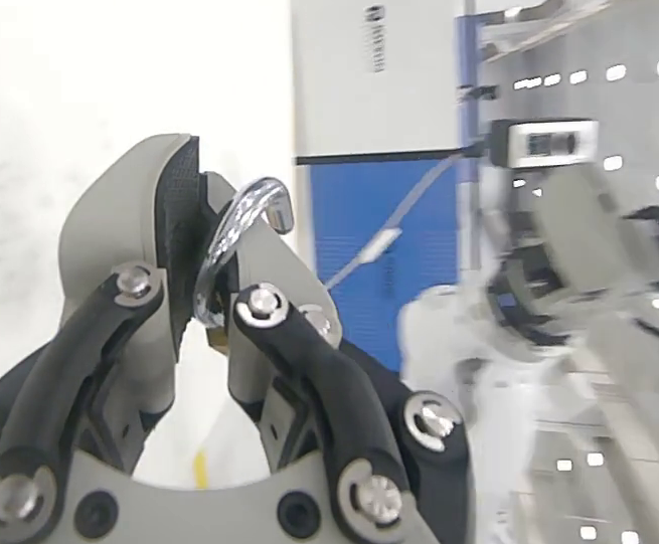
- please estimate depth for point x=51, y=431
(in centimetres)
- roughly 6.4 centimetres
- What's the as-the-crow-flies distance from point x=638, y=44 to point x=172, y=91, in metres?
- roughly 6.002 metres
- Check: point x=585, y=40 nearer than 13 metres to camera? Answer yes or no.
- yes
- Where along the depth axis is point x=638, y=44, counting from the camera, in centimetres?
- roughly 500.6 centimetres
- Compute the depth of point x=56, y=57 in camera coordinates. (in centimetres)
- roughly 18.6 centimetres
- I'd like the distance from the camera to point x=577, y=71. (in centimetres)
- roughly 560.9 centimetres
